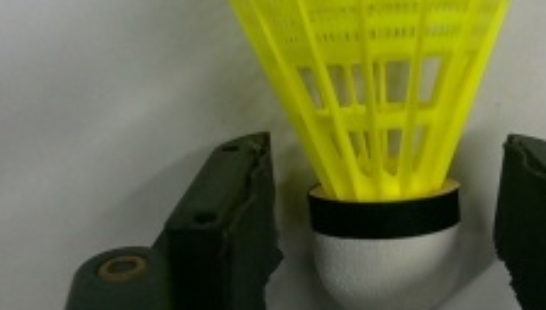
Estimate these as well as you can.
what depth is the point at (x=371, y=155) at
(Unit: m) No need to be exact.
0.08 m
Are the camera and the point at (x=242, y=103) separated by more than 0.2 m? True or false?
False
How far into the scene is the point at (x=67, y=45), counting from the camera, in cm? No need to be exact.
11 cm
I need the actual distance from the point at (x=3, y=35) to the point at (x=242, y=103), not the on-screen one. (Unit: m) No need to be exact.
0.05 m
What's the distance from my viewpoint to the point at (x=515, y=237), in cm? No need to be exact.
8 cm
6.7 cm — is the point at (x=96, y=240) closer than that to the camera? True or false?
False
